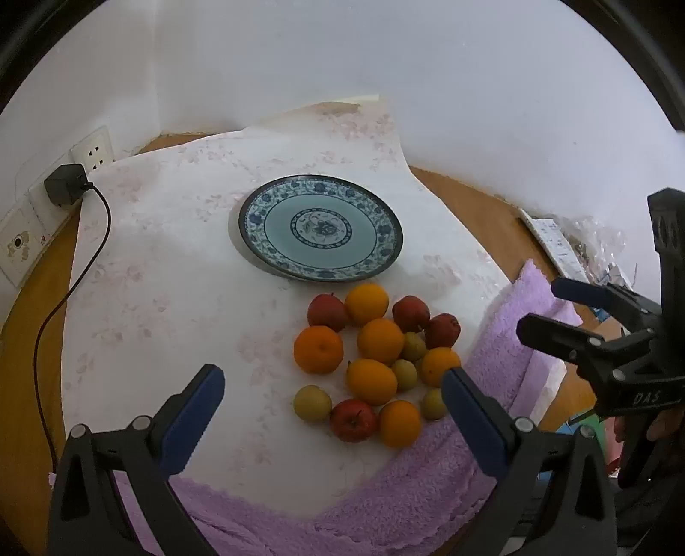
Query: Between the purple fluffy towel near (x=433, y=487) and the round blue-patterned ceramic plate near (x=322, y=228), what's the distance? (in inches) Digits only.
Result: 10.6
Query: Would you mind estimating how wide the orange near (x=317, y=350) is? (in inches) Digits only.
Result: 1.4
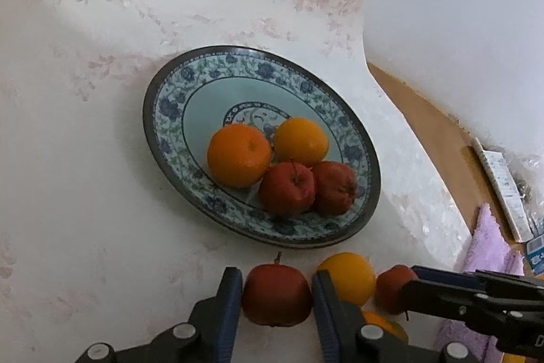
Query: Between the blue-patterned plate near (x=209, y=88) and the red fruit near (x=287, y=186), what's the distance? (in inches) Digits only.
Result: 4.1
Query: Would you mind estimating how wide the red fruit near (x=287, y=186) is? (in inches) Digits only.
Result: 1.2
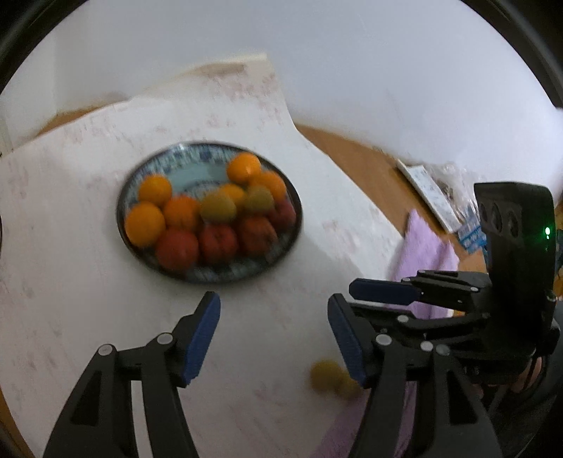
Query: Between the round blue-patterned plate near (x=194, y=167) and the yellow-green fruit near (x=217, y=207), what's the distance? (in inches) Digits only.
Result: 4.0
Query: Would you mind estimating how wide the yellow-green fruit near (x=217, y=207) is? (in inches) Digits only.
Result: 1.1
